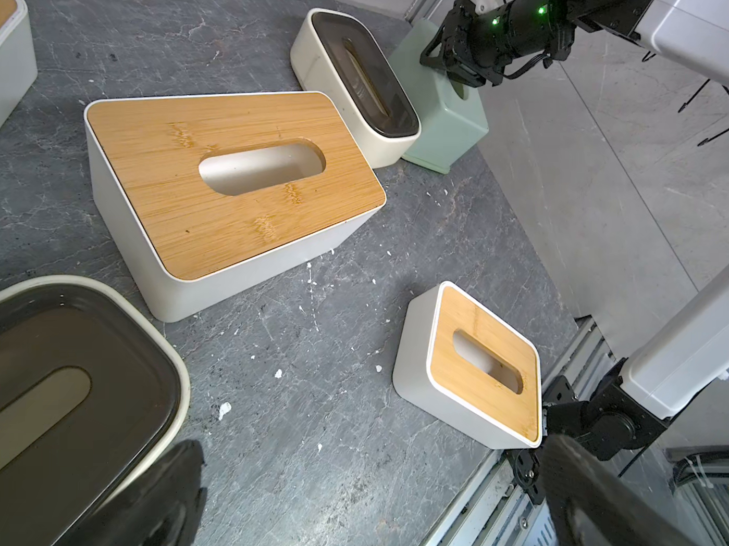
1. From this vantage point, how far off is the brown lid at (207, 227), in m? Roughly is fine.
0.24 m
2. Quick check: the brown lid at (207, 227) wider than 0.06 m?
yes
